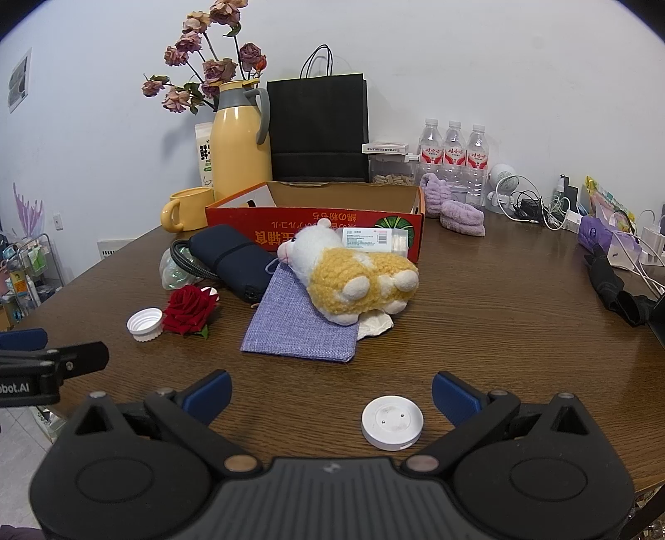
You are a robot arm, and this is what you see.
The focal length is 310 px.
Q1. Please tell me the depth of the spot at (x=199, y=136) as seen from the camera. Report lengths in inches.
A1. Roughly 25.6 in.

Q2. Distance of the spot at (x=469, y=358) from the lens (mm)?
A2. 244 mm.

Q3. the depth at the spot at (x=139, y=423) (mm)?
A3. It's 73 mm away.

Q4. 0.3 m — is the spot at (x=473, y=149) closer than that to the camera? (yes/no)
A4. no

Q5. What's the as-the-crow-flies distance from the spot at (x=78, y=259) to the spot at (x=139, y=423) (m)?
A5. Approximately 1.751 m.

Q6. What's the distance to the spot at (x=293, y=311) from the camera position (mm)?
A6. The depth is 284 mm.

